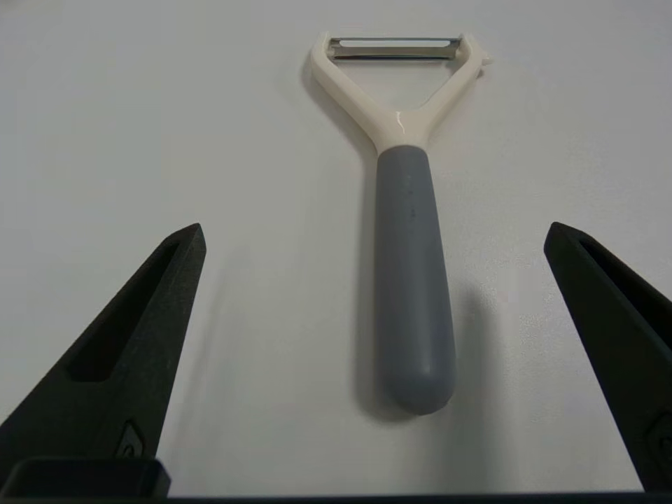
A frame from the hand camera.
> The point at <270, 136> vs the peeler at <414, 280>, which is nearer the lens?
the peeler at <414, 280>
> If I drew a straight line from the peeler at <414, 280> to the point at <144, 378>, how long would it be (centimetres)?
7.9 cm
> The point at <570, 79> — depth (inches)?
7.2 in
